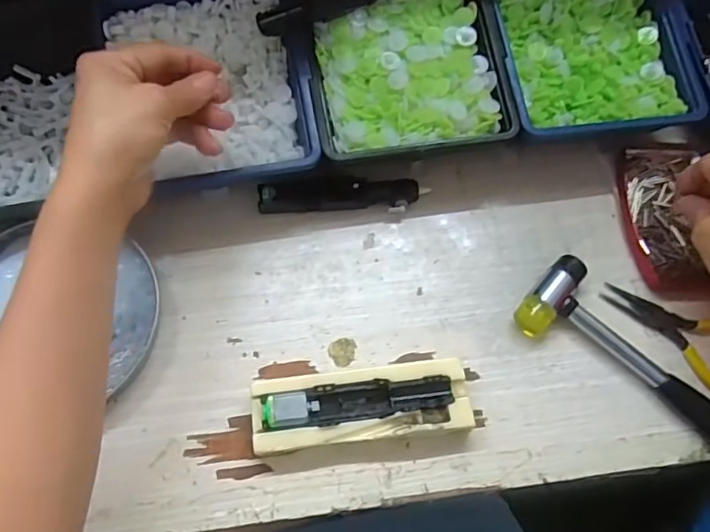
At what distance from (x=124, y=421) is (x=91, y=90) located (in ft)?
0.684

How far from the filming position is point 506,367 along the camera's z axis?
39.8cm

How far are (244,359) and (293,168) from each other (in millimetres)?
137

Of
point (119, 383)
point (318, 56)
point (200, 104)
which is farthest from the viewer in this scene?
point (318, 56)

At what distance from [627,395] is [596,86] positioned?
0.239 m

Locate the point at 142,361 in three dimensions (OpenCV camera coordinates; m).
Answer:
(-0.146, 0.065, 0.386)

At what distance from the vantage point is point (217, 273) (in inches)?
16.18

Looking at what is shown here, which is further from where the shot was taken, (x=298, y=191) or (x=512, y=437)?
(x=298, y=191)

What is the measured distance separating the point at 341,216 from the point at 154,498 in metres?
0.231

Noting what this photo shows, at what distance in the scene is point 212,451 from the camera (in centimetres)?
36.5

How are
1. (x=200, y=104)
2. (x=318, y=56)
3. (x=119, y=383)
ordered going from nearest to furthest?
(x=200, y=104), (x=119, y=383), (x=318, y=56)

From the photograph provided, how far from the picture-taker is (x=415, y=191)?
43.7 cm

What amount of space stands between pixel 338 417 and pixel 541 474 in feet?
0.449

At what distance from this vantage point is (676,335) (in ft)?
1.345

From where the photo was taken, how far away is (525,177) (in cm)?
46.5

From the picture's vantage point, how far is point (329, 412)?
35.9 cm

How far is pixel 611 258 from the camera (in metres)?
0.435

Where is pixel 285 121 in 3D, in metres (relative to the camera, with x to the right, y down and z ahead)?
(-0.051, -0.106, 0.411)

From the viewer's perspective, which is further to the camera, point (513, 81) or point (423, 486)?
point (513, 81)

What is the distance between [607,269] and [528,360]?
9.8cm

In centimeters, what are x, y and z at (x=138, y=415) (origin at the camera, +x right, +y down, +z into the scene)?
(-14.3, 9.8, 37.2)

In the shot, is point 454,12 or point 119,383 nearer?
point 119,383

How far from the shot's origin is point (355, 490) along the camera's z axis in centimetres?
36.1
